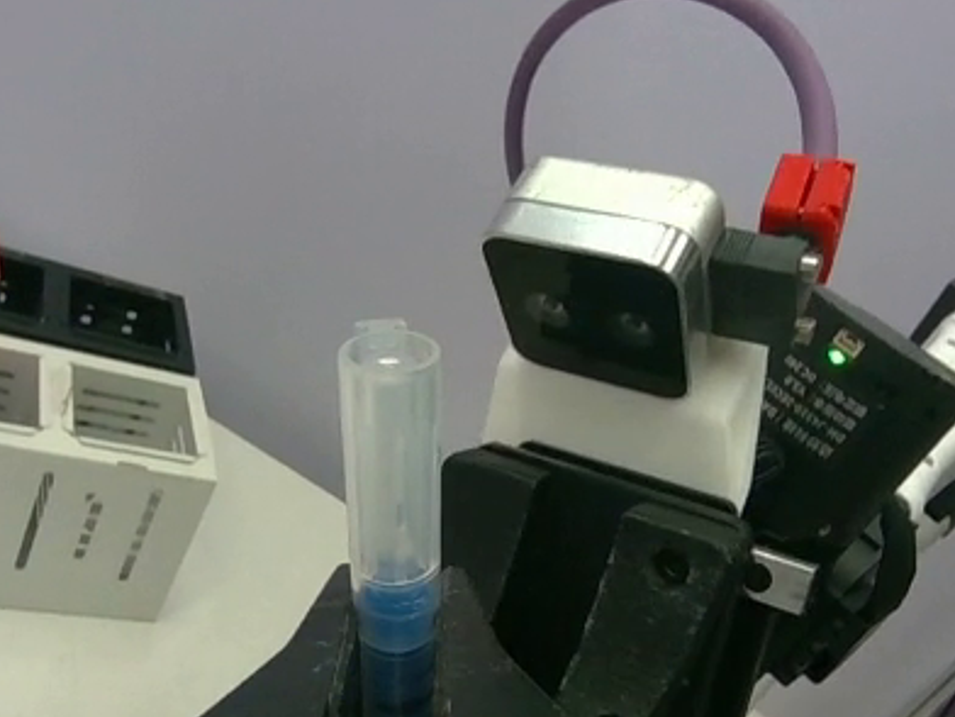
Robot, is the blue pen at <388, 367> under 90 millimetres from your finger tips? Return a boolean. Answer: true
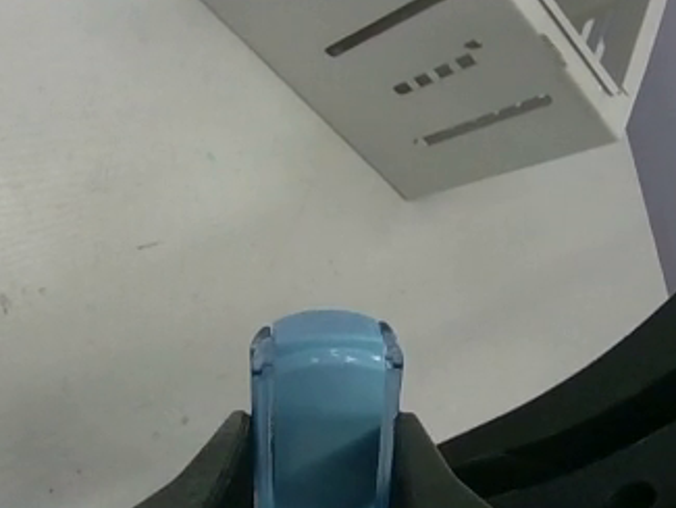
Robot, is the white container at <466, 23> under 500 millimetres from your finger tips? Return a boolean. Answer: true
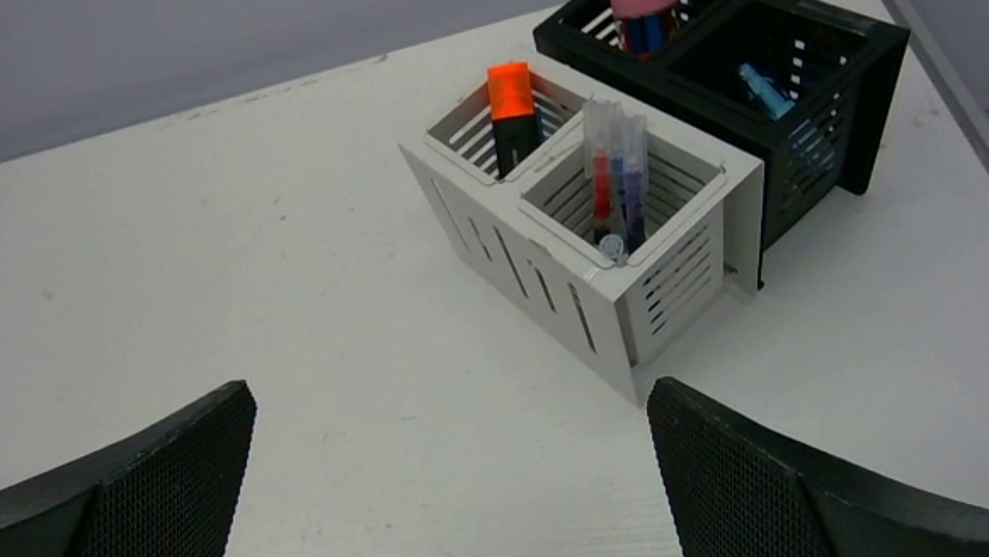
Robot, is the orange-capped highlighter under 480 millimetres from your finger tips? Return a boolean. Answer: true
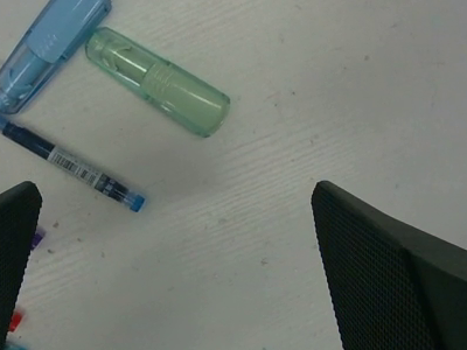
Robot, is the blue pen at <56, 155> under 59 millimetres from your finger tips? Return a boolean. Answer: false
